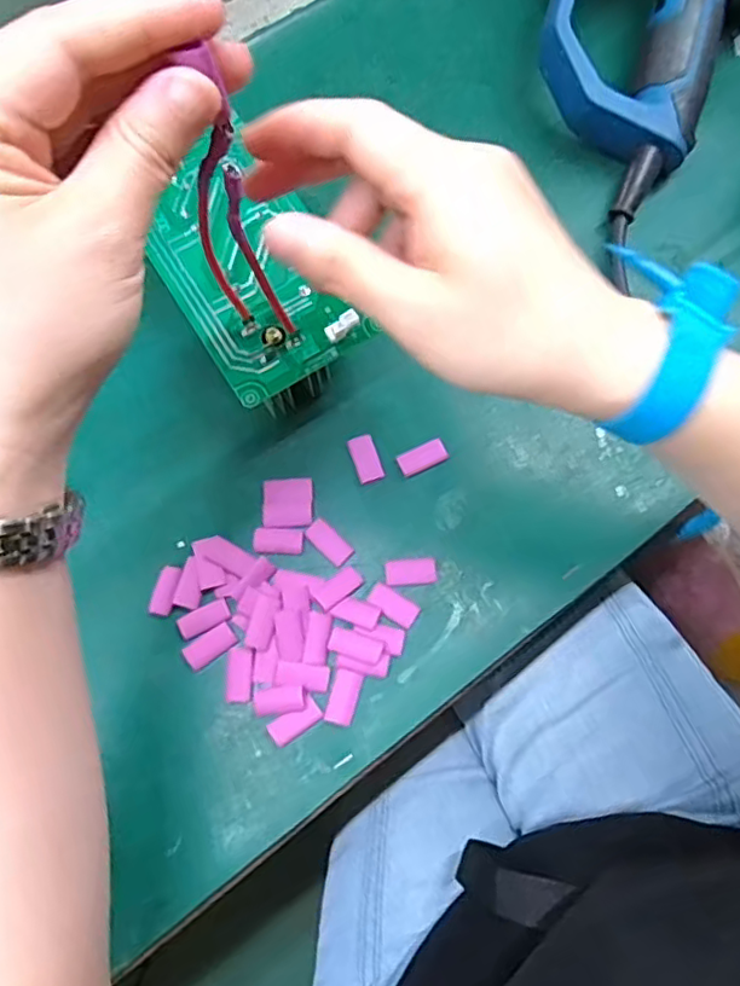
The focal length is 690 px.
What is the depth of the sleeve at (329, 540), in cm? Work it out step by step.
Endpoints: (310, 524), (347, 561)
Real size ≈ 2.6 cm
Size in the image = √((347 - 310)² + (561 - 524)²) = 52 px
Distance = focal length · real size / size in the image = 690 · 2.6 / 52 = 34.5 cm
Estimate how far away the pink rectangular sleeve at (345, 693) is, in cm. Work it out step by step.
Endpoints: (351, 670), (336, 725)
Real size ≈ 2.7 cm
Size in the image = √((351 - 336)² + (725 - 670)²) = 57 px
Distance = focal length · real size / size in the image = 690 · 2.7 / 57 = 32.7 cm
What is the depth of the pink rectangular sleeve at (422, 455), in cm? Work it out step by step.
Endpoints: (399, 469), (445, 447)
Real size ≈ 2.7 cm
Size in the image = √((445 - 399)² + (469 - 447)²) = 51 px
Distance = focal length · real size / size in the image = 690 · 2.7 / 51 = 36.5 cm
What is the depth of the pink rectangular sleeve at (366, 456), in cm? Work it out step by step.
Endpoints: (358, 436), (374, 482)
Real size ≈ 2.5 cm
Size in the image = √((374 - 358)² + (482 - 436)²) = 49 px
Distance = focal length · real size / size in the image = 690 · 2.5 / 49 = 35.2 cm
